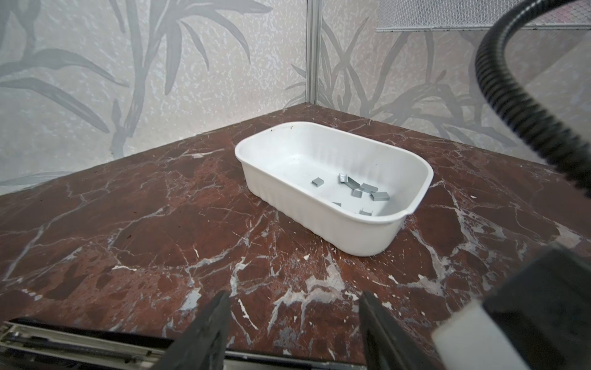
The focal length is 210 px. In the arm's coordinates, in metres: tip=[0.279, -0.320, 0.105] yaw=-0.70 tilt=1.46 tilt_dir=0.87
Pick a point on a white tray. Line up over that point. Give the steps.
White tray: at (320, 224)
Going straight down, the gripper lands: below the image
Offset right in the image ≈ 0.030 m
Offset up in the image ≈ 0.118 m
Image right, in the arm's axes = (cos(yaw), sin(yaw)) = (cos(-0.70), sin(-0.70)) = (0.765, -0.644)
Image up, in the arm's axes = (-sin(yaw), cos(yaw)) = (0.644, 0.765)
Move = offset right × image right + offset up × image up = 0.030 × (0.765, -0.644) + 0.118 × (0.644, 0.765) = (0.099, 0.071) m
Target = tip + move = (0.279, -0.320) + (0.099, 0.071) = (0.378, -0.249) m
Distance to move = √(0.099² + 0.071²) = 0.122 m
Lined up before moving (within 0.02 m)? 0.122 ≥ 0.02, so no
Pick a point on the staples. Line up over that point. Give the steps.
Staples: at (361, 189)
Going straight down, the gripper lands: below the image
Offset right in the image ≈ 0.107 m
Offset up in the image ≈ 0.212 m
Image right, in the arm's axes = (cos(yaw), sin(yaw)) = (cos(-0.70), sin(-0.70)) = (0.765, -0.644)
Image up, in the arm's axes = (-sin(yaw), cos(yaw)) = (0.644, 0.765)
Move = offset right × image right + offset up × image up = 0.107 × (0.765, -0.644) + 0.212 × (0.644, 0.765) = (0.218, 0.093) m
Target = tip + move = (0.279, -0.320) + (0.218, 0.093) = (0.497, -0.227) m
Distance to move = √(0.218² + 0.093²) = 0.237 m
Lined up before moving (within 0.02 m)? 0.237 ≥ 0.02, so no
